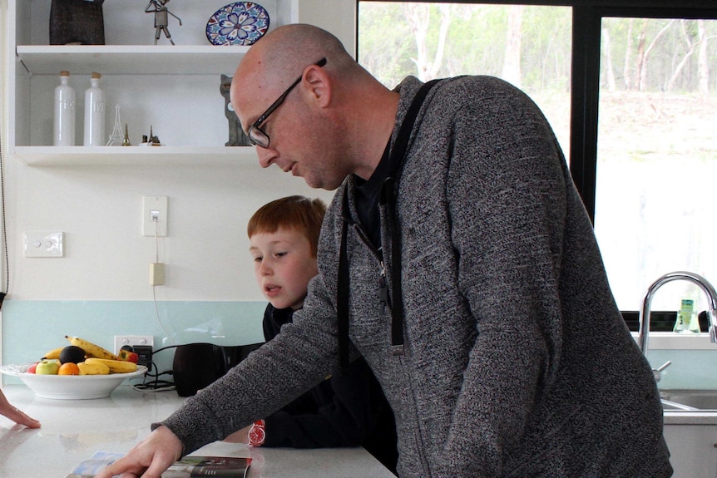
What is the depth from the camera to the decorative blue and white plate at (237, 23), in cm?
208.0
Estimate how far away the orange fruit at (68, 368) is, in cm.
187.2
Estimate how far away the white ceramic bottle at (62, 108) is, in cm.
210.2
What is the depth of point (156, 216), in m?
2.252
